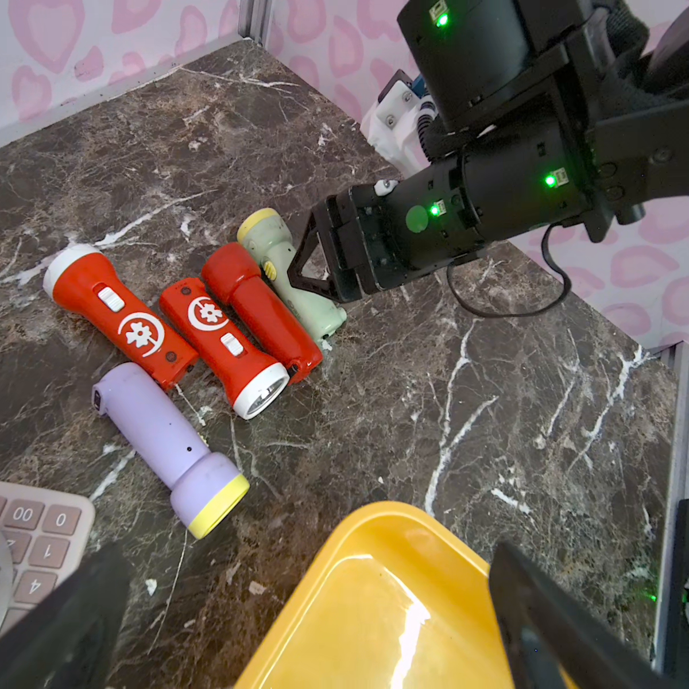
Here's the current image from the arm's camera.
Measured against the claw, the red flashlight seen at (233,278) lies left.
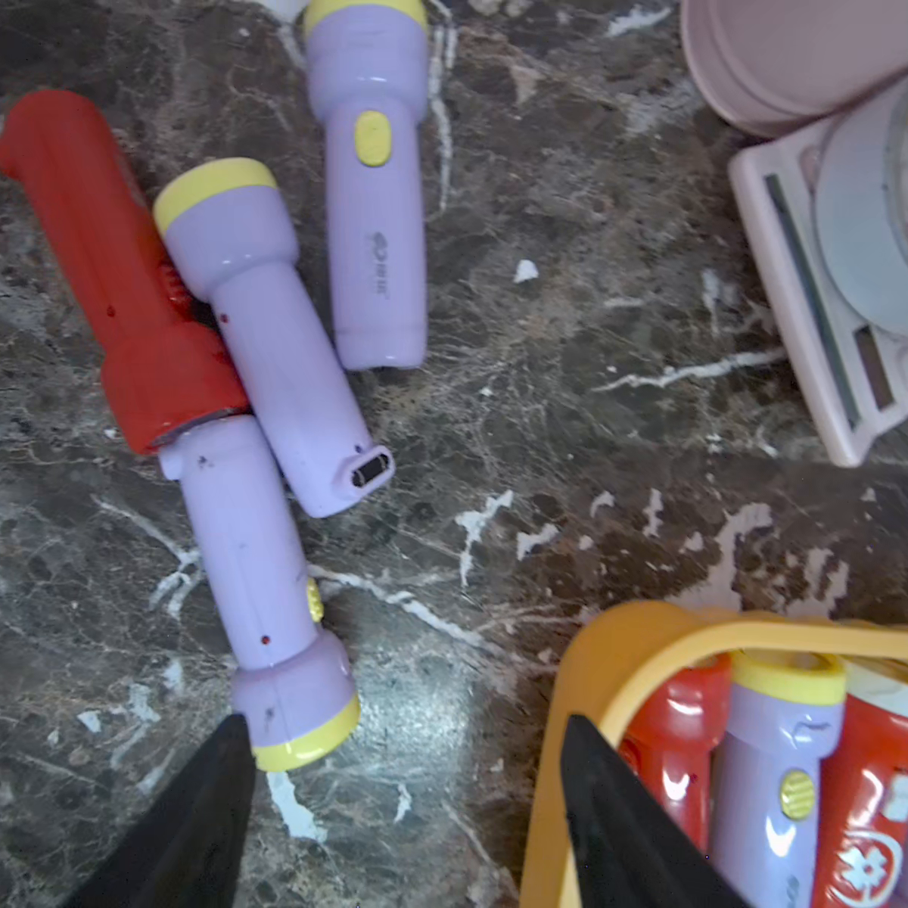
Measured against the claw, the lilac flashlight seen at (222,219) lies left.
